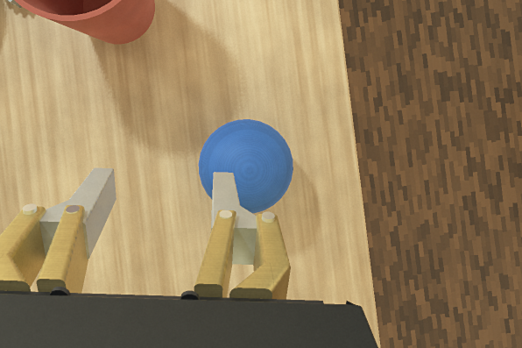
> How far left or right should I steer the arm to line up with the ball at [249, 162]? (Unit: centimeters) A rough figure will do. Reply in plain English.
Lining my fingers up with the ball at [249, 162] takes a sideways move of 4 centimeters to the right.
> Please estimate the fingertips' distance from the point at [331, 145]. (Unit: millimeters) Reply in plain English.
Straight-line range from the fingertips to the point at [331, 145]: 179 millimeters.
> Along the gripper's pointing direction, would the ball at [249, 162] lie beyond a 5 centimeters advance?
yes
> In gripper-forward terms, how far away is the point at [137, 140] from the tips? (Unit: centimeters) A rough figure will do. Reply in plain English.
In the gripper's forward direction, the gap from the tips to the point at [137, 140] measures 13 centimeters.
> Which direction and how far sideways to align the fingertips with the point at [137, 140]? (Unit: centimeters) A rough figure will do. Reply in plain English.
The left/right displacement of the point at [137, 140] relative to the tool tip is 4 centimeters to the left.
